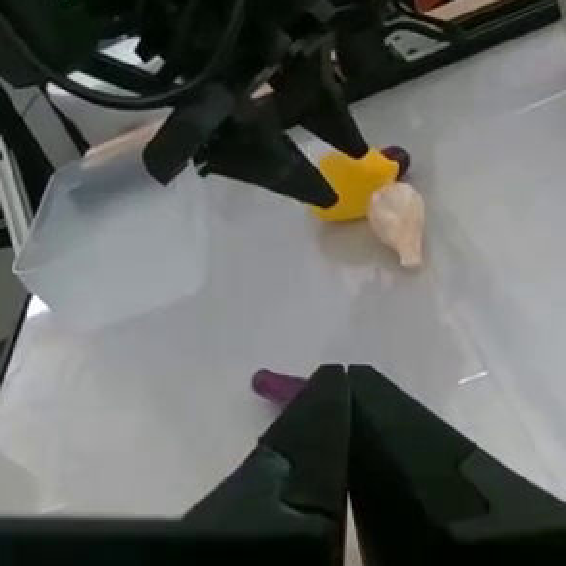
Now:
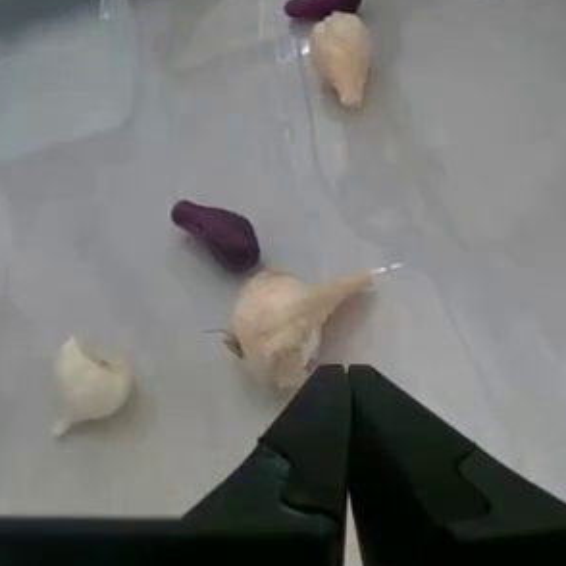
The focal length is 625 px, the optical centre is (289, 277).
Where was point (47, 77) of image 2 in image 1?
[131, 256]
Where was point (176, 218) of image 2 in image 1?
[255, 386]
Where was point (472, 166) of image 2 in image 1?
[534, 319]
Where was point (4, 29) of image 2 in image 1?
[88, 203]
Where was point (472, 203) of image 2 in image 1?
[538, 357]
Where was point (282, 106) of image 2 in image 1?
[344, 267]
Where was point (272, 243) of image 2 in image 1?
hidden
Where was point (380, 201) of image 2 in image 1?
[447, 358]
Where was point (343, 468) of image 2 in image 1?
on the gripper
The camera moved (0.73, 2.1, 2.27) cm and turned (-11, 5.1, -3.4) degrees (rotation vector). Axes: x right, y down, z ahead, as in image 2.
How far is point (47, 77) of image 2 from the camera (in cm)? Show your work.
Same point in image 1: (131, 256)
Lens distortion: small
With the camera's turn undone = (131, 256) rotated by (11, -5.1, 3.4) degrees = (70, 120)
Shift in y = 120 - 77 = 43 px
Pixels from centre = 120 - 277 = -157 px
Depth = (focal length · move down - pixels from centre · move ahead) / shift = (625 · 2.1 - (-157) · 2.27) / 43 = (1312.5 - (-356.39)) / 43 = 1668.89 / 43 = 38.8 cm
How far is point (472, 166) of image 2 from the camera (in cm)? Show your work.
Same point in image 1: (534, 319)
Lens distortion: small
With the camera's turn undone = (534, 319) rotated by (11, -5.1, 3.4) degrees = (473, 212)
Shift in y = 212 - 166 = 46 px
Pixels from centre = 212 - 277 = -65 px
Depth = (focal length · move down - pixels from centre · move ahead) / shift = (625 · 2.1 - (-65) · 2.27) / 46 = (1312.5 - (-147.55)) / 46 = 1460.05 / 46 = 31.7 cm
